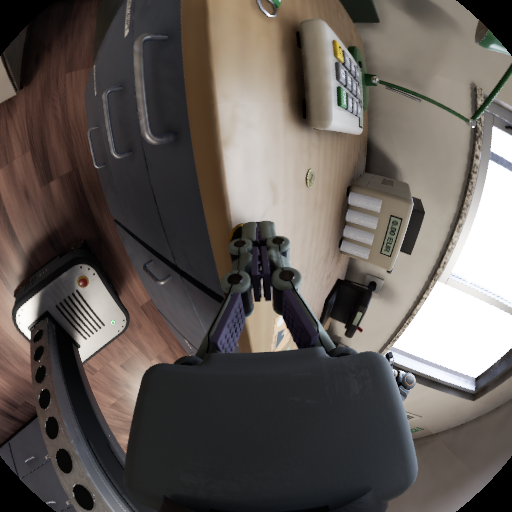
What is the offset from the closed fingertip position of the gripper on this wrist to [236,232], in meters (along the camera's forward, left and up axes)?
(0.001, 0.017, 0.009)

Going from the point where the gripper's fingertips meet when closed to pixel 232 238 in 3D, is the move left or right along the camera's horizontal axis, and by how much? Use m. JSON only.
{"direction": "left", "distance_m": 0.020}

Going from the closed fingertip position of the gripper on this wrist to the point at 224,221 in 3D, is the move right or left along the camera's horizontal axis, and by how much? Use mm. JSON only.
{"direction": "left", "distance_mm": 25}

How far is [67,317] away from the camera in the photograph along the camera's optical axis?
1.519 ft

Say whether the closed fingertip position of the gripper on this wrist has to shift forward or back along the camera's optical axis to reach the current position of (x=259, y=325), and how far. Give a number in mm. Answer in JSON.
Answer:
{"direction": "forward", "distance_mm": 94}

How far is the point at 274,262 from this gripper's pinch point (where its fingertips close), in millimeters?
37

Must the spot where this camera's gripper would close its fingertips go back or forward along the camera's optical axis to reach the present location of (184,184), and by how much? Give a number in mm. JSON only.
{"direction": "forward", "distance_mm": 49}

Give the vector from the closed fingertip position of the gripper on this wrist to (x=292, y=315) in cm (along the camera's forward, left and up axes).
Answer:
(-6.0, -1.3, -3.3)

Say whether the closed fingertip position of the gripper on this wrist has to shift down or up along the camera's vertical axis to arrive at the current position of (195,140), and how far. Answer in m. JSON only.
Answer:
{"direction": "up", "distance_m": 0.071}

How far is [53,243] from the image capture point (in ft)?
1.69

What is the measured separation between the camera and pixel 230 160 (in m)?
0.12

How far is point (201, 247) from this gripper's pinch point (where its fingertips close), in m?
0.12

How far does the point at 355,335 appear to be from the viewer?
3.002ft

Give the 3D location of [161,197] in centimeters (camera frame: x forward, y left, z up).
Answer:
(24.1, 13.1, 8.1)

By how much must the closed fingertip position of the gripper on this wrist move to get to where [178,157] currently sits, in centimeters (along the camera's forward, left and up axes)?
(3.3, 8.2, 9.3)

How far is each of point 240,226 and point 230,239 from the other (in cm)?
1.2

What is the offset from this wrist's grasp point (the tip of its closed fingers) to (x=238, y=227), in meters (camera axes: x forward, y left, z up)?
(0.001, 0.015, 0.013)

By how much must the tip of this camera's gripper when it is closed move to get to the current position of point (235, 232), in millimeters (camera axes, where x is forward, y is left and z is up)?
(1, 17, 9)
